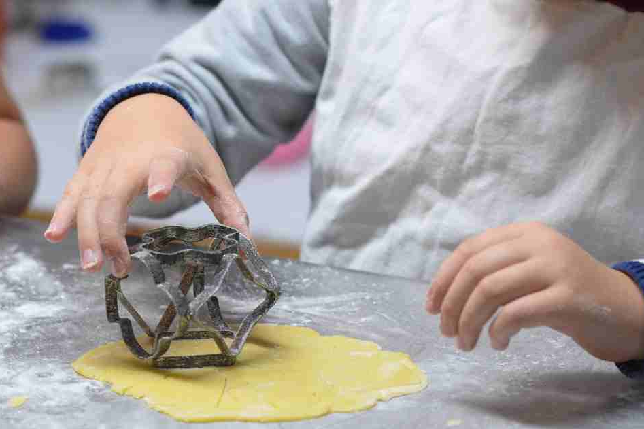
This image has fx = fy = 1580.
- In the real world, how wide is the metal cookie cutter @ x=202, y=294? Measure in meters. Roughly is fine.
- Approximately 0.08m.
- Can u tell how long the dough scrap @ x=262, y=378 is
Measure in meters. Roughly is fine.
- Approximately 0.16m.
